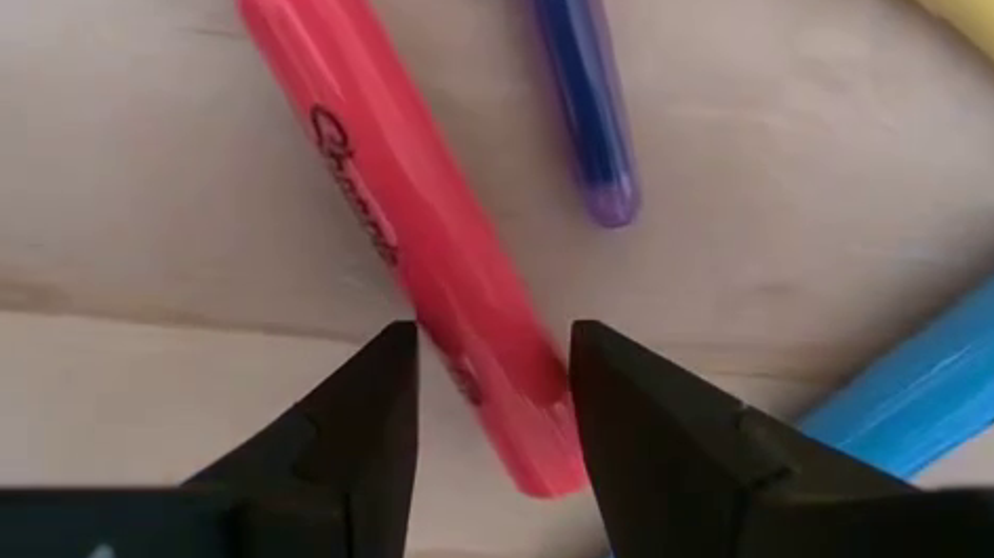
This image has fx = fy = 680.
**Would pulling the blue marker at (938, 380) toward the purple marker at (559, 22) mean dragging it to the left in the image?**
yes

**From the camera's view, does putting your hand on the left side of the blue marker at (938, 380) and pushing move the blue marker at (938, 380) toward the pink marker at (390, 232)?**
no

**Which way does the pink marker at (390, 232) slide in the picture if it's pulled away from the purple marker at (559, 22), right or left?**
left

